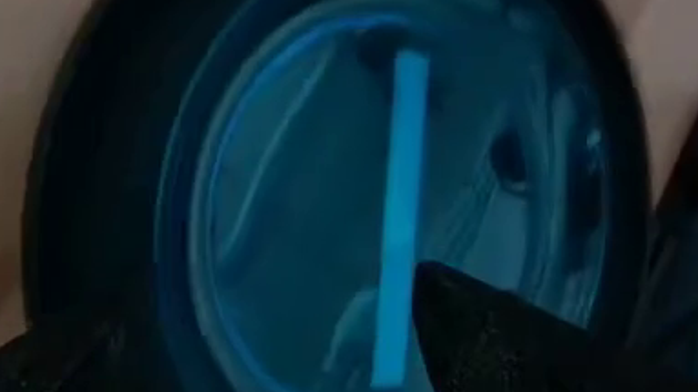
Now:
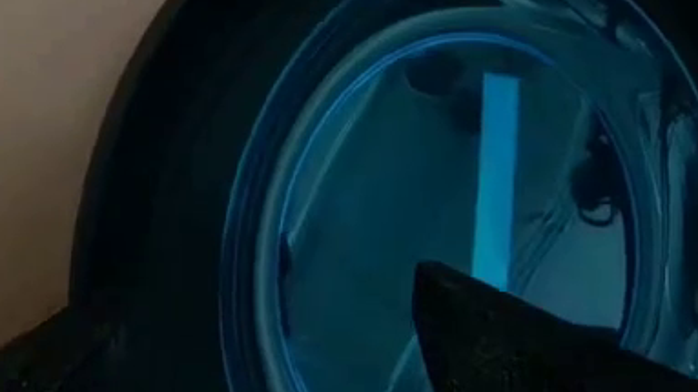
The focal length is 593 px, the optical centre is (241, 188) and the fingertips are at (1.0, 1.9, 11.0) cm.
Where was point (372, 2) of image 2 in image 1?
out of view
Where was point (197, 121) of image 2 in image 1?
[133, 96]
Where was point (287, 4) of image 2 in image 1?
out of view
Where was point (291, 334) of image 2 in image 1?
[226, 291]
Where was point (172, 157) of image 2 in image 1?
[109, 129]
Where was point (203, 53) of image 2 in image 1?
[137, 34]
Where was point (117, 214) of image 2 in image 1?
[58, 181]
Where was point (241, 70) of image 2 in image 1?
[173, 49]
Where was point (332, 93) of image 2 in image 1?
[257, 68]
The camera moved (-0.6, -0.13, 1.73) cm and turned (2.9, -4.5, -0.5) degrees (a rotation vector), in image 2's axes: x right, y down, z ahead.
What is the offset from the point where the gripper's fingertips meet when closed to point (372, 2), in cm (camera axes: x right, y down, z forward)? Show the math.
In image 1: out of view, so can't triangulate
Depth ≈ 14.2 cm
Right of the camera = (x − centre x) × depth ÷ focal length = (372 − 241) × 14.2 ÷ 593 = 3.1 cm
Down from the camera = (y − centre y) × depth ÷ focal length = (2 − 188) × 14.2 ÷ 593 = -4.5 cm
Offset = (right, down, depth) − fingertips = (3.1, -4.5, 14.2) − (1.0, 1.9, 11.0) = (2.1, -6.4, 3.2) cm
If I closed now, would that point be between the fingertips? no
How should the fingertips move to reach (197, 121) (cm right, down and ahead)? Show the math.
In image 1: (133, 96)
Lens distortion: small, but the parallax is too slight for a reliable depth
Depth ≈ 12.6 cm
Right of the camera = (x − centre x) × depth ÷ focal length = (197 − 241) × 12.6 ÷ 593 = -0.9 cm
Down from the camera = (y − centre y) × depth ÷ focal length = (121 − 188) × 12.6 ÷ 593 = -1.4 cm
Offset = (right, down, depth) − fingertips = (-0.9, -1.4, 12.6) − (1.0, 1.9, 11.0) = (-1.9, -3.3, 1.6) cm
If I closed now, would that point be between the fingertips? no
